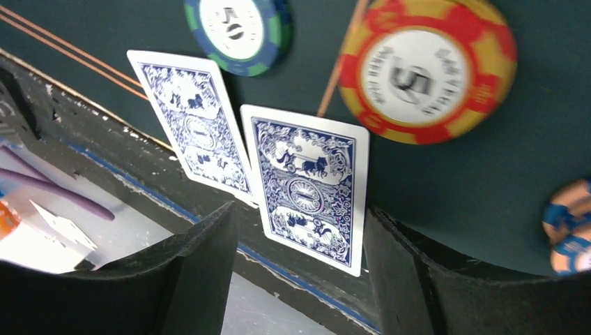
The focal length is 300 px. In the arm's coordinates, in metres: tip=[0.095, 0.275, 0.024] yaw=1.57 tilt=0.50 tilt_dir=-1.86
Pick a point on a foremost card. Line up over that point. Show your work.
Foremost card: at (309, 150)
Going straight down, the gripper lands at: (311, 204)
Error right in the picture ≈ -0.001 m
Error up in the picture ≈ 0.035 m
Picture right, in the arm's axes = (cos(yaw), sin(yaw)) = (cos(1.57), sin(1.57)) = (0.001, 1.000)
Picture up, in the arm's axes = (-sin(yaw), cos(yaw)) = (-1.000, 0.001)
Move = error right · picture right + error up · picture up = -0.001 · (0.001, 1.000) + 0.035 · (-1.000, 0.001) = (-0.035, -0.001) m
Target = tip + move = (0.095, 0.275) + (-0.035, -0.001) = (0.060, 0.274) m
Length of the move = √((-0.035)² + (-0.001)²) = 0.035 m
Lined up before the move (within 0.02 m)? 0.035 ≥ 0.02, so no
